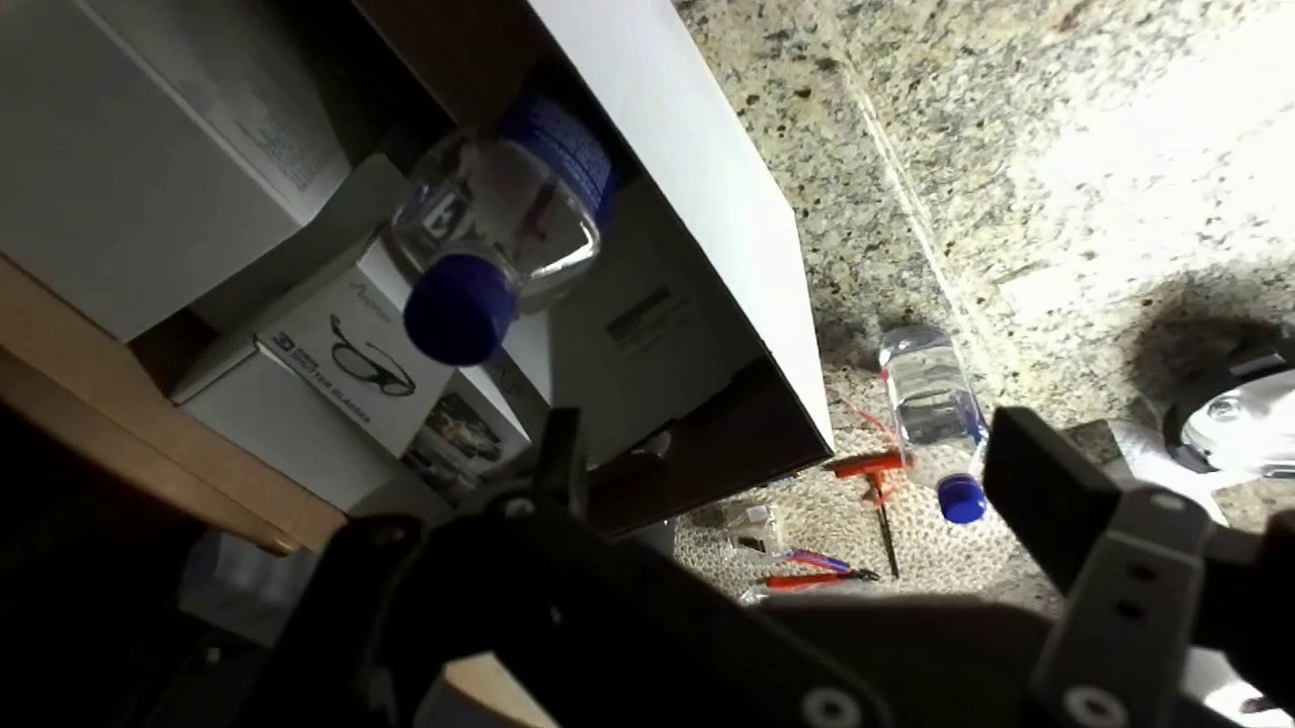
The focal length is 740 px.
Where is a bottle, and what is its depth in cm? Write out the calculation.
Pixel: (942, 428)
Edge pixels: (898, 434), (980, 413)
Span in pixels = √((980 − 898)² + (434 − 413)²) = 85 px
True span ≈ 6.3 cm
Depth = focal length × true span / span in pixels = 740 × 6.3 / 85 = 54.8 cm
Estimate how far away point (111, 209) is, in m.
0.345
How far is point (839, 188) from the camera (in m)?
0.560
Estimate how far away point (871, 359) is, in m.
0.665
